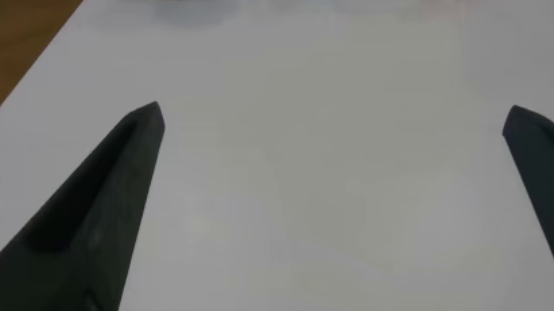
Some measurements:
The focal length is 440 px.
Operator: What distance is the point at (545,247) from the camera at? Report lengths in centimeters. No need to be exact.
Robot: ~25 cm.
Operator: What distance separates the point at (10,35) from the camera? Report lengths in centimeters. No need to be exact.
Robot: ~185 cm.
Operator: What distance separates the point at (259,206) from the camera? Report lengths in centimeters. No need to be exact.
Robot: ~28 cm.
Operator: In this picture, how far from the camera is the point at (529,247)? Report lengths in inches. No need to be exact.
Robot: ~10 in.
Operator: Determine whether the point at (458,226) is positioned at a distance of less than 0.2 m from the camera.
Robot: No.
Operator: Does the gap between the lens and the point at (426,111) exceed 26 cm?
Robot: Yes.
